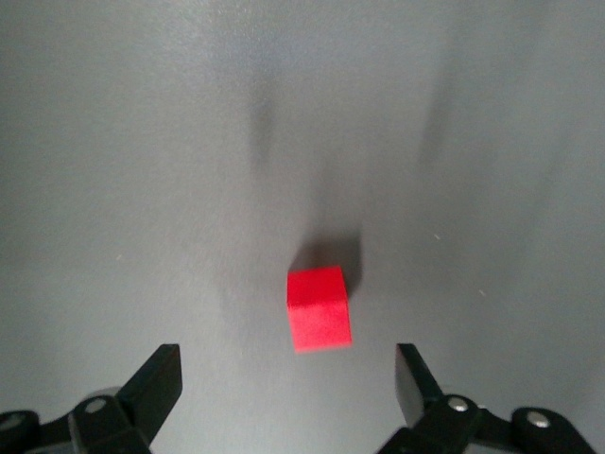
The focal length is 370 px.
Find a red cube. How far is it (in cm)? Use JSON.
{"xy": [318, 302], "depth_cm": 20.7}
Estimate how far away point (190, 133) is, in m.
0.203
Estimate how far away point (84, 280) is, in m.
0.239
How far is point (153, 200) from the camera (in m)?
0.218
